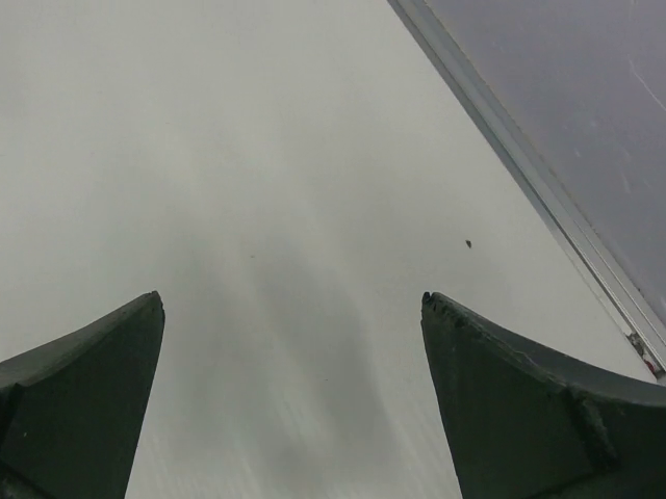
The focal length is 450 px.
Query: Which is the more faraway one, point [119, 297] or point [564, 388]? Tell me briefly.
Result: Of point [119, 297] and point [564, 388], the camera is farther from point [119, 297].
Query: What's the camera depth reading for point [56, 47]? Tell me briefly.
Result: Point [56, 47] is at a depth of 0.235 meters.
Query: Which is closer to where the photo was taken from, point [162, 38] or point [489, 110]? Tell me briefly.
Result: Depth-wise, of point [162, 38] and point [489, 110], the nearer is point [162, 38].
Query: How far does the camera sit from point [70, 120]? Tell me briefly.
Result: Relative to the camera, point [70, 120] sits at a depth of 0.221 meters.
Query: I'm checking: point [648, 21] further than 0.1 meters from the camera? (yes/no)
Result: yes
